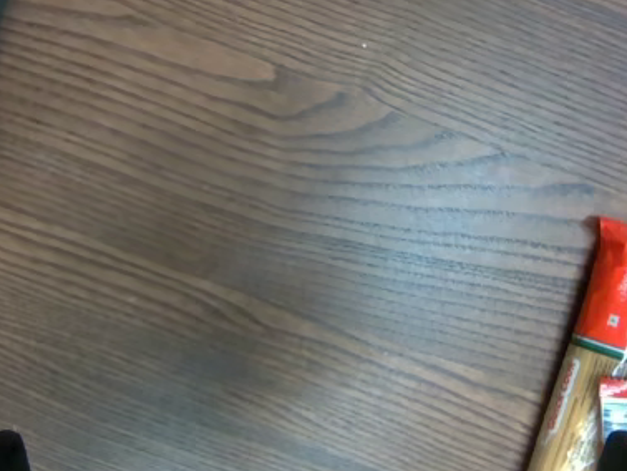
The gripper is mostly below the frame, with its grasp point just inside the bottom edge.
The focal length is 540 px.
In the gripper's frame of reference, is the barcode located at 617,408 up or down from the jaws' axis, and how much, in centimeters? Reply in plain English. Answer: Go 10.8 centimeters down.
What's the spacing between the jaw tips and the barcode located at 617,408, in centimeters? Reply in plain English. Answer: approx 23.8 centimeters
